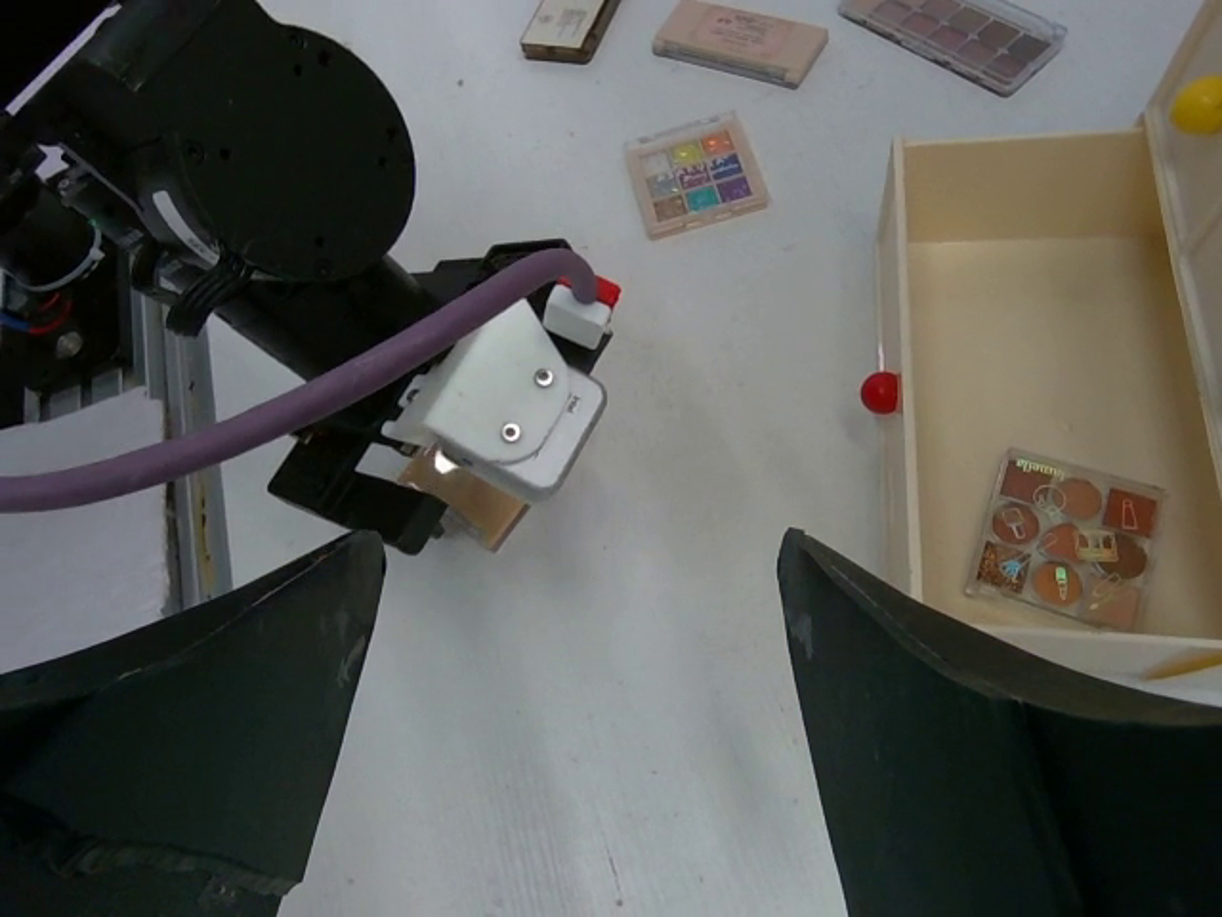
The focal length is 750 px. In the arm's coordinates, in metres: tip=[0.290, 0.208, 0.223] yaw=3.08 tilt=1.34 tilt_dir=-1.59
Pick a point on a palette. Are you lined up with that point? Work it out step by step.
Palette: at (1066, 539)
Where the gripper would land if lowered vertically: (673, 707)
Gap right in the image ≈ 0.174 m
Gap up in the image ≈ 0.065 m
Image right, in the arm's axes = (cos(yaw), sin(yaw)) = (cos(3.08), sin(3.08)) = (-0.998, 0.062)
Image up, in the arm's axes = (-sin(yaw), cos(yaw)) = (-0.062, -0.998)
Move = gap right × image right + gap up × image up = 0.174 × (-0.998, 0.062) + 0.065 × (-0.062, -0.998) = (-0.178, -0.054) m
New position = tip + move = (0.290, 0.208) + (-0.178, -0.054) = (0.112, 0.154) m
Distance to move = √((-0.178)² + (-0.054)²) = 0.186 m
Lined up (within 0.02 m)? 0.186 ≥ 0.02, so no
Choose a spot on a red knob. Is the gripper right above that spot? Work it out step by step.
Red knob: at (881, 390)
Where the gripper would land if lowered vertically: (673, 707)
Gap right in the image ≈ 0.099 m
Gap up in the image ≈ 0.125 m
Image right, in the arm's axes = (cos(yaw), sin(yaw)) = (cos(3.08), sin(3.08)) = (-0.998, 0.062)
Image up, in the arm's axes = (-sin(yaw), cos(yaw)) = (-0.062, -0.998)
Move = gap right × image right + gap up × image up = 0.099 × (-0.998, 0.062) + 0.125 × (-0.062, -0.998) = (-0.107, -0.119) m
New position = tip + move = (0.290, 0.208) + (-0.107, -0.119) = (0.183, 0.089) m
Distance to move = √((-0.107)² + (-0.119)²) = 0.160 m
Lined up (within 0.02 m)? 0.160 ≥ 0.02, so no
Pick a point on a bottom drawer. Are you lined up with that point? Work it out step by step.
Bottom drawer: at (1045, 348)
Where the gripper would land if lowered vertically: (673, 707)
Gap right in the image ≈ 0.188 m
Gap up in the image ≈ 0.163 m
Image right, in the arm's axes = (cos(yaw), sin(yaw)) = (cos(3.08), sin(3.08)) = (-0.998, 0.062)
Image up, in the arm's axes = (-sin(yaw), cos(yaw)) = (-0.062, -0.998)
Move = gap right × image right + gap up × image up = 0.188 × (-0.998, 0.062) + 0.163 × (-0.062, -0.998) = (-0.198, -0.151) m
New position = tip + move = (0.290, 0.208) + (-0.198, -0.151) = (0.092, 0.057) m
Distance to move = √((-0.198)² + (-0.151)²) = 0.249 m
Lined up (within 0.02 m)? 0.249 ≥ 0.02, so no
